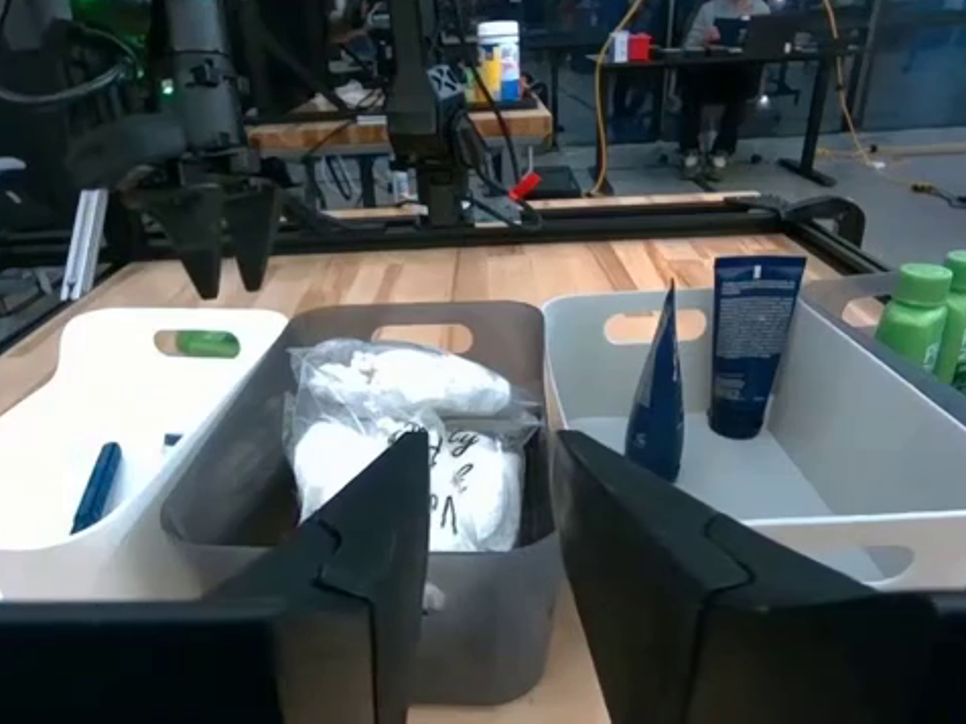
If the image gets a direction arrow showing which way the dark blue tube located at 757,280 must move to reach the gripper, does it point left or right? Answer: Left.
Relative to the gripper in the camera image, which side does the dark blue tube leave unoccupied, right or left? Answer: Left.
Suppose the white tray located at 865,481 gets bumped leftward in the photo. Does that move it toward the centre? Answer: Yes.
